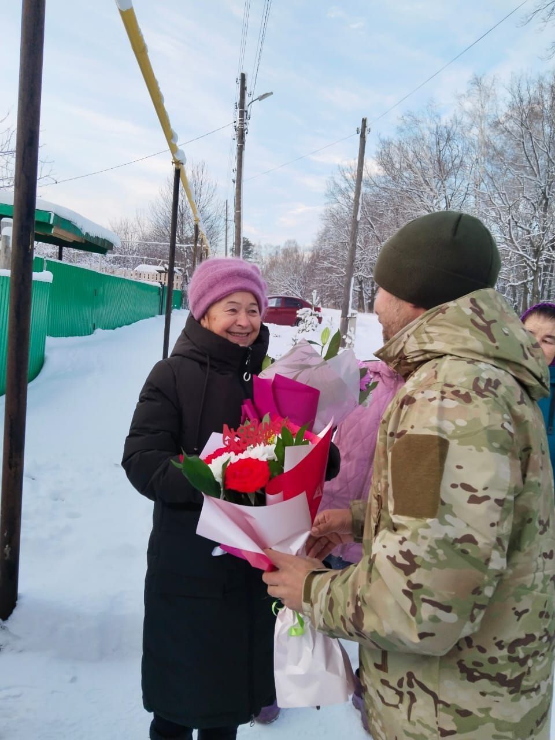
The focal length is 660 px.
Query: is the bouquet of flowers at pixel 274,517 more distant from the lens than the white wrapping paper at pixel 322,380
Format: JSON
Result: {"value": false}
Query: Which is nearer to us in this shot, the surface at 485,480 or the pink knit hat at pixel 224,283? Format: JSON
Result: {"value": "surface at 485,480"}
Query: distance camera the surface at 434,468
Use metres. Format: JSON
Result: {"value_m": 1.149}
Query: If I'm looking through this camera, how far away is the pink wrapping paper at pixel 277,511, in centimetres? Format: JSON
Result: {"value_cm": 141.3}
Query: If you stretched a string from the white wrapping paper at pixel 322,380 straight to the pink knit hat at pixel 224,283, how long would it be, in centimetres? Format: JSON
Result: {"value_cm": 44.8}
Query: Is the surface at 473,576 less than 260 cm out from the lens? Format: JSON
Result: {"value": true}
